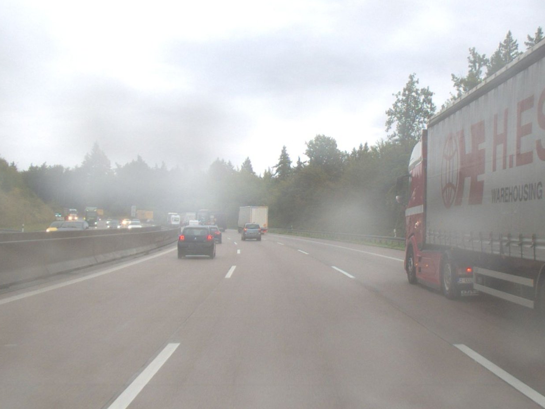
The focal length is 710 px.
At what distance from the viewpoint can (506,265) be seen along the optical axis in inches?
539

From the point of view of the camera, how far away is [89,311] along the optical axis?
12403 millimetres

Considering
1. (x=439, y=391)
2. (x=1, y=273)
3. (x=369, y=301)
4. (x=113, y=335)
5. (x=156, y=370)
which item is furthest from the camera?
(x=1, y=273)

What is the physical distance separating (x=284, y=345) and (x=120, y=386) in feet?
8.61

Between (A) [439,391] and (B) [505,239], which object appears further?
(B) [505,239]

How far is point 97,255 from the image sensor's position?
2695 cm

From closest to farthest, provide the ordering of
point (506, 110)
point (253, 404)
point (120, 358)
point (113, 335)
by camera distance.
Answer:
point (253, 404)
point (120, 358)
point (113, 335)
point (506, 110)

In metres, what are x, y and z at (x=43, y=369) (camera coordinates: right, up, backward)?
(-2.43, -1.67, -7.66)

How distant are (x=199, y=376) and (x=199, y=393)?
795 millimetres

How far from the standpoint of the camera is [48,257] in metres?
21.2

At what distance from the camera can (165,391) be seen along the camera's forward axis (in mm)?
6657

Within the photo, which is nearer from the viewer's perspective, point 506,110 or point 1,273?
point 506,110

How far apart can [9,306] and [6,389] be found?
7.11 m

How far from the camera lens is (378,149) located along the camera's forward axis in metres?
74.2

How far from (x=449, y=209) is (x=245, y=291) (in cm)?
501

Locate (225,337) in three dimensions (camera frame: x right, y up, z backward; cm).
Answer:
(-64, -172, -975)

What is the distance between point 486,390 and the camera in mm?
6681

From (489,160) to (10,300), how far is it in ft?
31.8

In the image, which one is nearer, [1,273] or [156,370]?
[156,370]

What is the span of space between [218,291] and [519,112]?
8080 millimetres

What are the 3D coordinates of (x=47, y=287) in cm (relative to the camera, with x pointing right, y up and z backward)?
(-542, -191, -1743)

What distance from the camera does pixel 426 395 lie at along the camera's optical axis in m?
6.41

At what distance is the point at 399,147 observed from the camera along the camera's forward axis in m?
71.4
